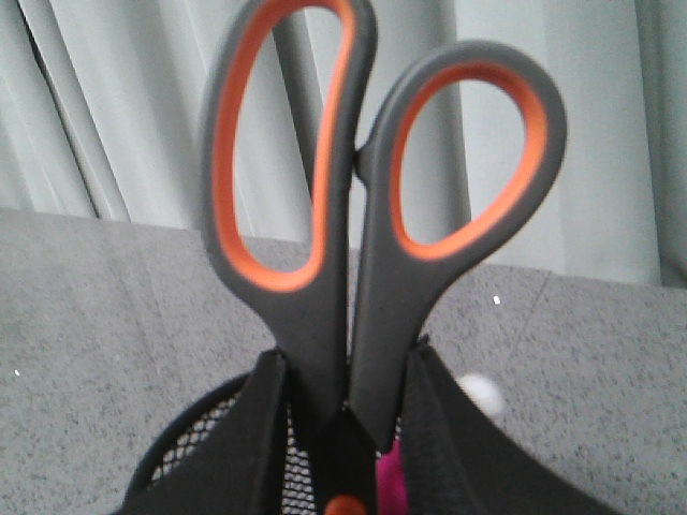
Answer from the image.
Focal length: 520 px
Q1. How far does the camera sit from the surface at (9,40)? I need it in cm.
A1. Around 60.8 cm.

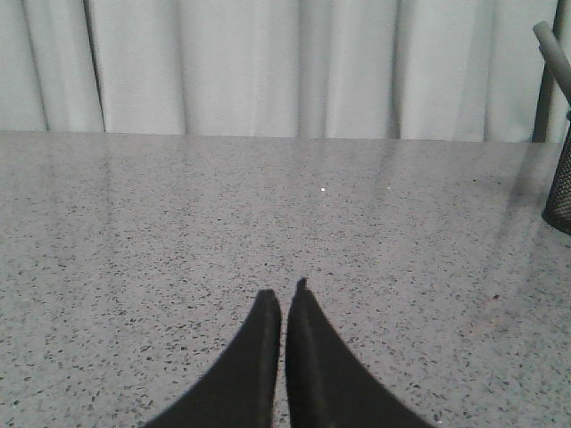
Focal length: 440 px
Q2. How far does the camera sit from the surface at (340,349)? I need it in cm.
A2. Around 8.3 cm.

